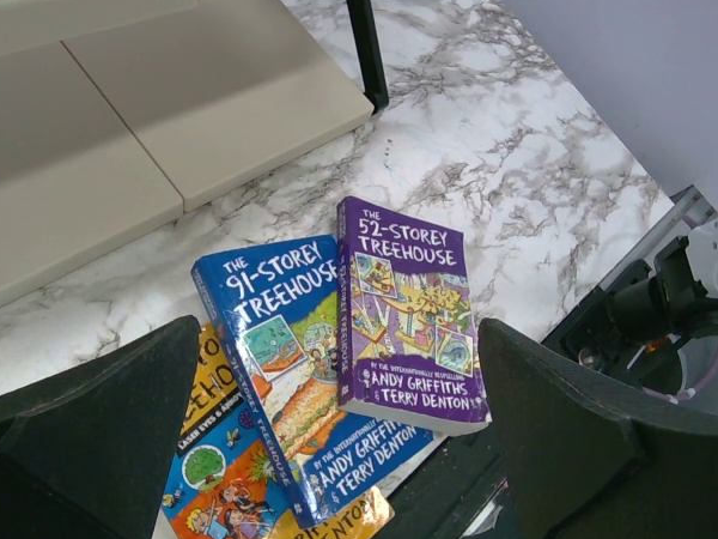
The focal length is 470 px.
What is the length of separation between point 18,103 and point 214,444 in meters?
0.308

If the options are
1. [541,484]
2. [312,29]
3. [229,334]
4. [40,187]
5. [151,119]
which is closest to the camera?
[541,484]

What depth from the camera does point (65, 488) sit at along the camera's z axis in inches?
3.18

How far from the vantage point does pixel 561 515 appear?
0.089 m

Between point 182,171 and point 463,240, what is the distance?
10.85 inches

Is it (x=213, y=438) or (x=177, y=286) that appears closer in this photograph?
(x=213, y=438)

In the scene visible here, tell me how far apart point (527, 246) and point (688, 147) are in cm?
35.6

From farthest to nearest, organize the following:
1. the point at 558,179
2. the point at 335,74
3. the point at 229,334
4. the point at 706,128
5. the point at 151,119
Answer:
1. the point at 706,128
2. the point at 558,179
3. the point at 335,74
4. the point at 151,119
5. the point at 229,334

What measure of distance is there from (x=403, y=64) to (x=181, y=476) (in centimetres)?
51.6

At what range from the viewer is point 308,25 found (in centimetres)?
55.6

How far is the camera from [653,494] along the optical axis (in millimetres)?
62

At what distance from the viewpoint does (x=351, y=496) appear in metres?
0.313

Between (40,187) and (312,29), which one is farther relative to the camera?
(312,29)

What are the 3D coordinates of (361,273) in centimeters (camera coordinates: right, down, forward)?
(0.2, 0.4, 39.2)

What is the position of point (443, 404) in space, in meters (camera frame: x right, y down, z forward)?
(0.067, 0.107, 0.370)

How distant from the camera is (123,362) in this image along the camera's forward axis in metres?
0.103

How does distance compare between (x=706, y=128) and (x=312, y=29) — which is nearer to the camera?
(x=312, y=29)

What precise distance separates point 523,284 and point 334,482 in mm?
312

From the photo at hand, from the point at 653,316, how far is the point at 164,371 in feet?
1.684

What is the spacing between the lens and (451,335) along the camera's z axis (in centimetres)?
41.5

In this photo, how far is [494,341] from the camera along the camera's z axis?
13.0 centimetres

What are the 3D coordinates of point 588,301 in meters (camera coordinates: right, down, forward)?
(0.265, 0.037, 0.539)

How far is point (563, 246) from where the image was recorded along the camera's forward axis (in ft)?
1.852
